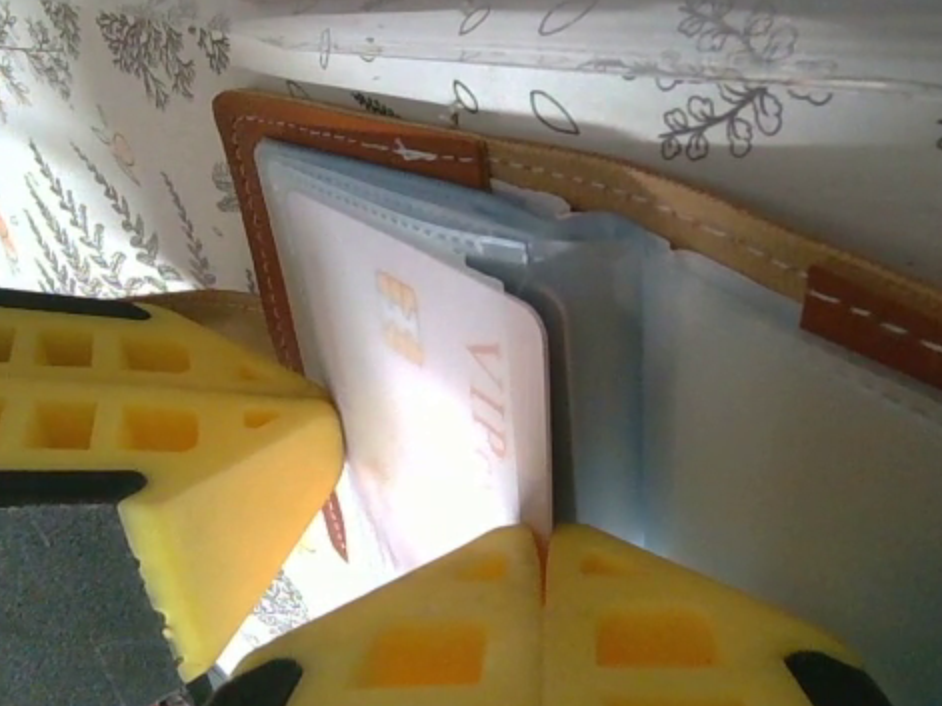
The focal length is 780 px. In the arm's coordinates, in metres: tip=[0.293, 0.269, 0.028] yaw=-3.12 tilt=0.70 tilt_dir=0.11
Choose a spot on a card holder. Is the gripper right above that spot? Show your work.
Card holder: pixel (849, 477)
Spot straight below the gripper: (600, 506)
Gap right in the image ≈ 0.028 m
Gap up in the image ≈ 0.019 m
Image right, in the arm's axes = (cos(yaw), sin(yaw)) = (cos(-3.12), sin(-3.12)) = (-1.000, -0.022)
Image up, in the arm's axes = (-sin(yaw), cos(yaw)) = (0.022, -1.000)
Move = gap right × image right + gap up × image up = 0.028 × (-1.000, -0.022) + 0.019 × (0.022, -1.000) = (-0.028, -0.020) m
New position = tip + move = (0.293, 0.269) + (-0.028, -0.020) = (0.265, 0.249) m
Length of the move = √((-0.028)² + (-0.020)²) = 0.034 m
Lined up (within 0.02 m)? 0.034 ≥ 0.02, so no
